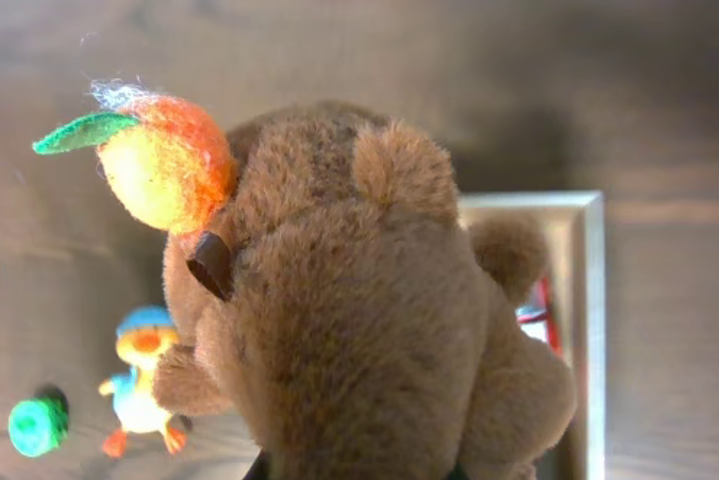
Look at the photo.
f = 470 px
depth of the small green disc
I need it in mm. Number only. 461
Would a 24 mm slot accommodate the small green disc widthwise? No
